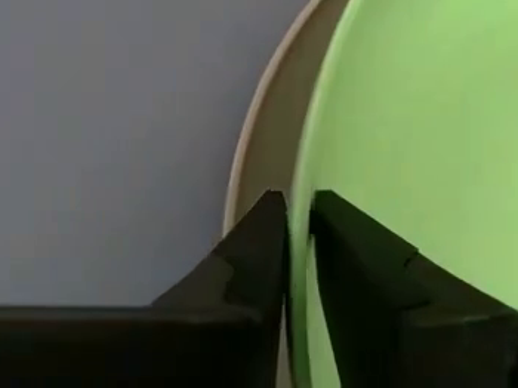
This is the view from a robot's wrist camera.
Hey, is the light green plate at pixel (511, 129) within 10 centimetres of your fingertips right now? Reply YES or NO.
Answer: YES
